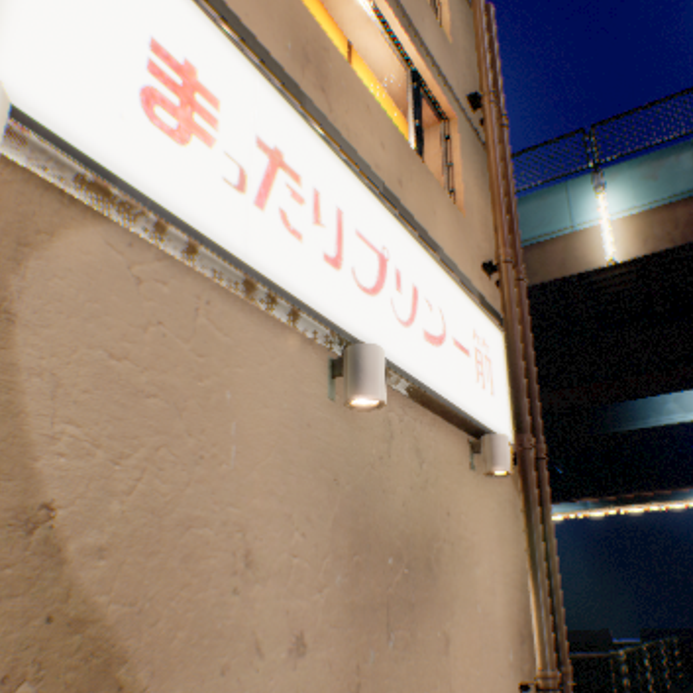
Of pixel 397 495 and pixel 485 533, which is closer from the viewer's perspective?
pixel 397 495

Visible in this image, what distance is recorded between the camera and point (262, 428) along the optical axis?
3730mm

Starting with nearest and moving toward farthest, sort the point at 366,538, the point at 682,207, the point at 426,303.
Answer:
the point at 366,538, the point at 426,303, the point at 682,207

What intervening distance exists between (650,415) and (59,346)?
70.2 ft

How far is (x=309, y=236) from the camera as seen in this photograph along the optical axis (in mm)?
4231

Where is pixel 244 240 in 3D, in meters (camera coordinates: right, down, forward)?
(-0.56, -0.58, 3.62)

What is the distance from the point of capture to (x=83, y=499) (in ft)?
8.69

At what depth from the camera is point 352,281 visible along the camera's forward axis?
4.61 meters

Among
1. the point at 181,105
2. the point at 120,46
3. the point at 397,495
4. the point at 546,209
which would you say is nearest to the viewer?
the point at 120,46

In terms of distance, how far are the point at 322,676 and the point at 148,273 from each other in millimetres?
2521

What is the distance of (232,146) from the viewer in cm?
373

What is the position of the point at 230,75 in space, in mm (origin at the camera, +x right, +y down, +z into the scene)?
(-670, -1587, 3881)

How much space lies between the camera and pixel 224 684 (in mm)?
3032

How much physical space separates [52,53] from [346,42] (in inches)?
215

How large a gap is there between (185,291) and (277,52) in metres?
2.43

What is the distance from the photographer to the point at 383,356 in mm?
4363

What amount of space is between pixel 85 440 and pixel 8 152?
1.22 metres

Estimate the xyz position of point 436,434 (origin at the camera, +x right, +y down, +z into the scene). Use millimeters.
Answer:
(872, 855, 5881)

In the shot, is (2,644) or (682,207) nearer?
(2,644)

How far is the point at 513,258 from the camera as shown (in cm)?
879

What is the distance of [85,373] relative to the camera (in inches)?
111

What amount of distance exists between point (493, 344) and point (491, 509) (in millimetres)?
1899

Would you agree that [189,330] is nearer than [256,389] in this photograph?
Yes
